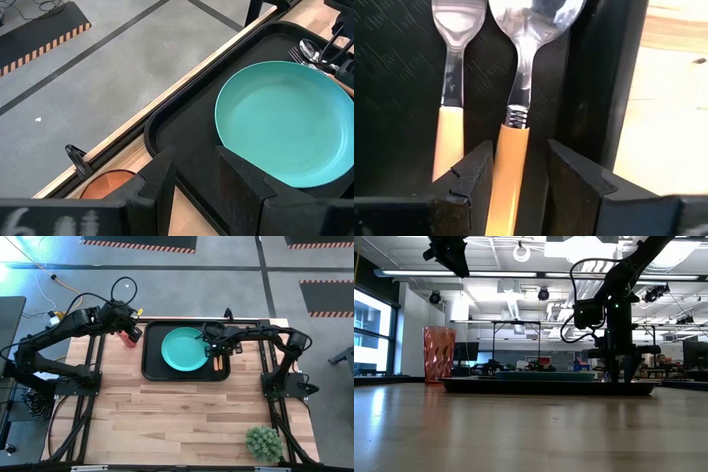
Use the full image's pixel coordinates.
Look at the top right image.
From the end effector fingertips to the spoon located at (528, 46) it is 5 centimetres.
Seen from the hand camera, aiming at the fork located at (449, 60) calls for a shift up.
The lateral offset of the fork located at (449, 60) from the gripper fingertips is 3 centimetres to the left.
